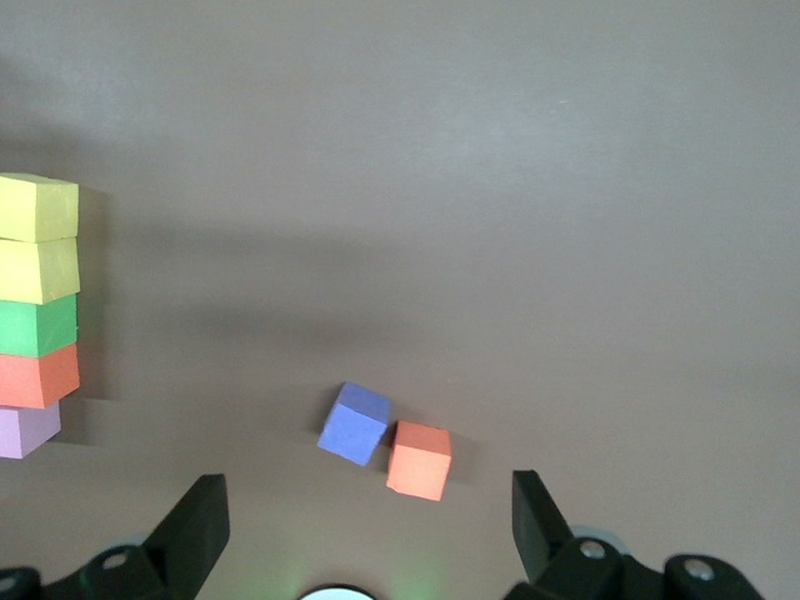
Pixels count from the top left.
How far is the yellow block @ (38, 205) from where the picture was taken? 467 millimeters
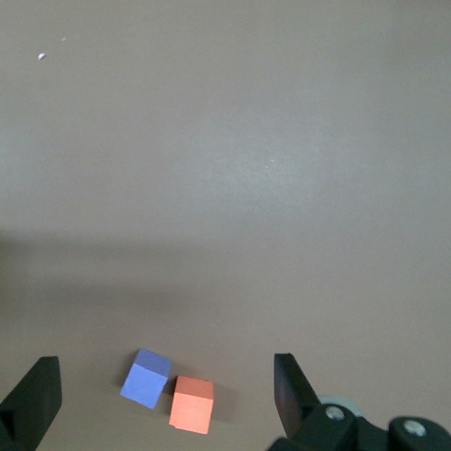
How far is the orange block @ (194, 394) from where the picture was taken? 582 millimeters
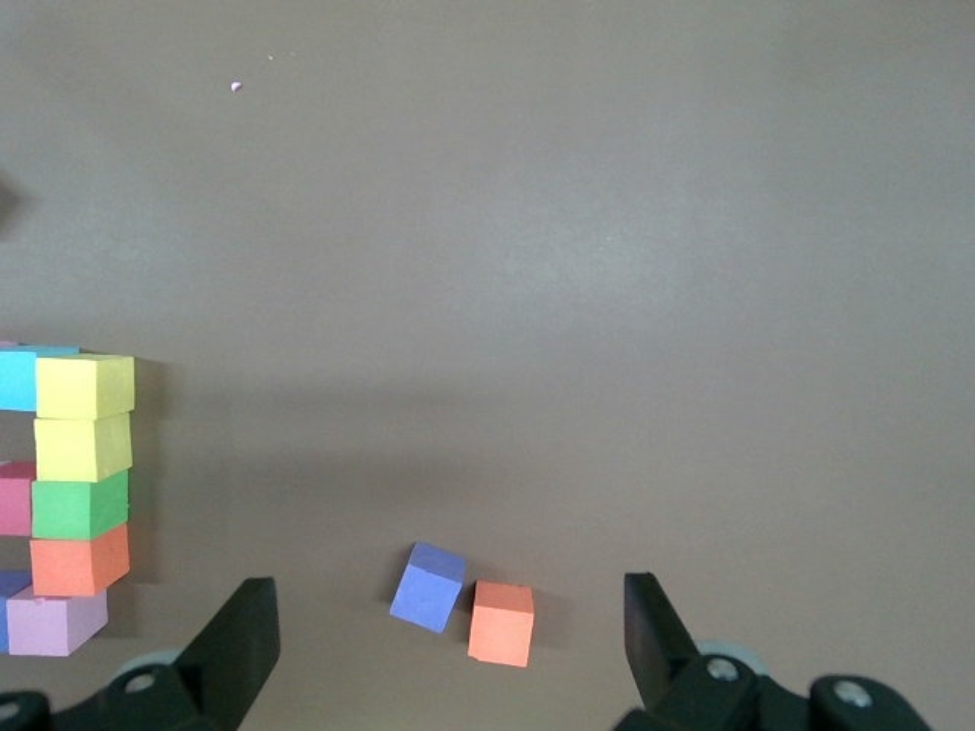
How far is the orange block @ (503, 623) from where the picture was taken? 602 millimeters
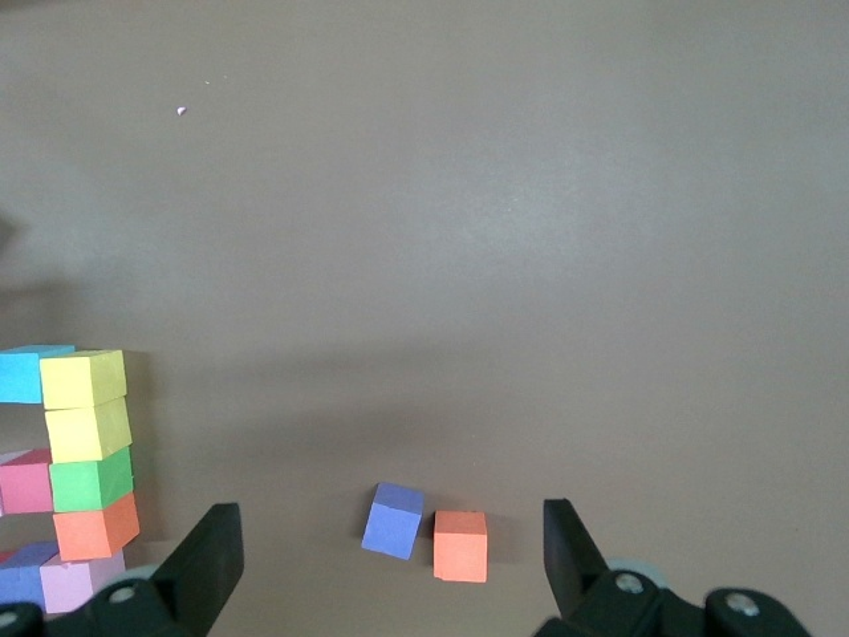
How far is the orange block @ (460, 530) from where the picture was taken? 607 millimeters
